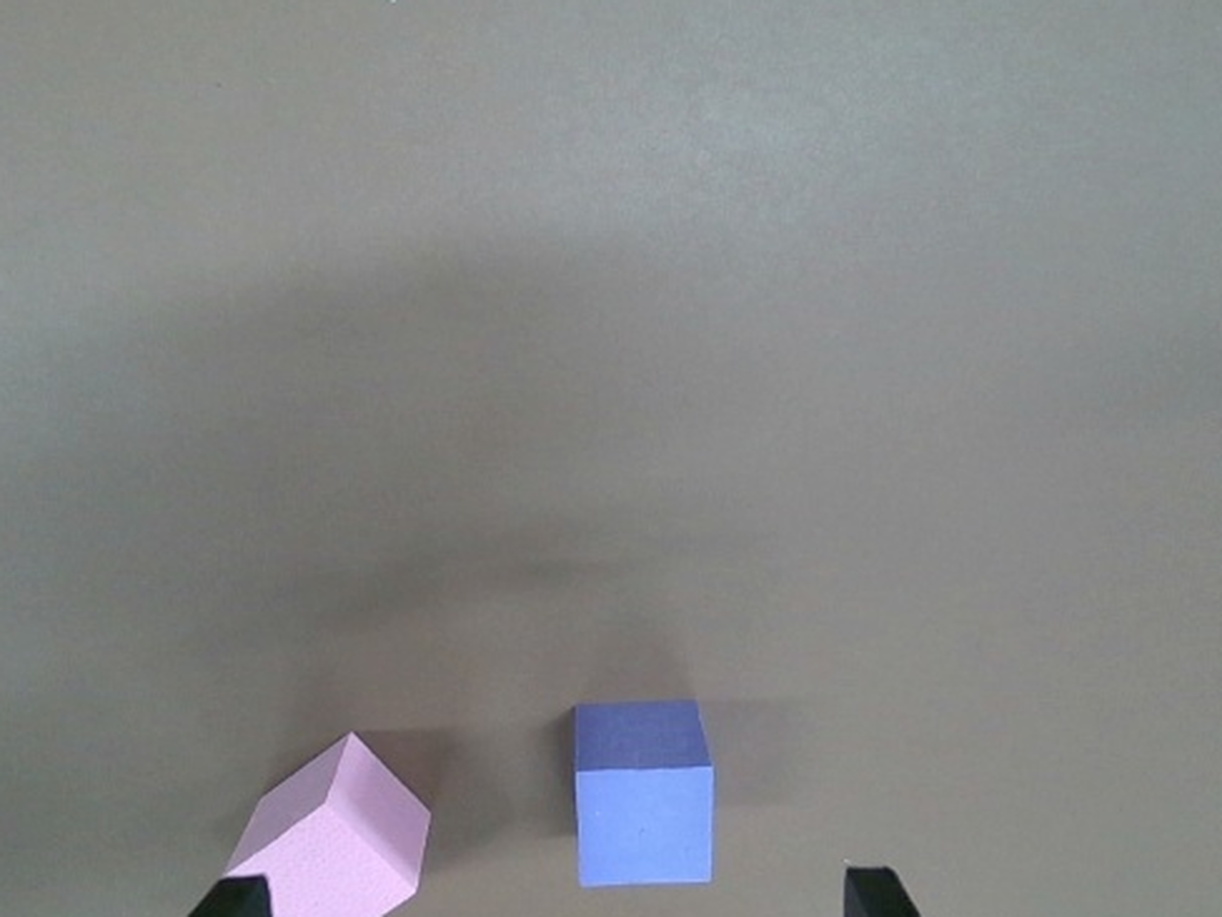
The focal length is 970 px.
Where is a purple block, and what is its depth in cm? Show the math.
Pixel: (644, 767)
Opposite edges: (644, 702), (644, 883)
Size in pixels = 883 - 702 = 181 px
True size ~ 8.2 cm
Distance from the camera = focal length * true size / size in pixels = 970 * 8.2 / 181 = 43.9 cm
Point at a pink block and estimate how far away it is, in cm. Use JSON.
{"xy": [336, 833], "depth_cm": 41.3}
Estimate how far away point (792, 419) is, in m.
0.430
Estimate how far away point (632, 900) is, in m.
0.507
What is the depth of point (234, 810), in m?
0.476
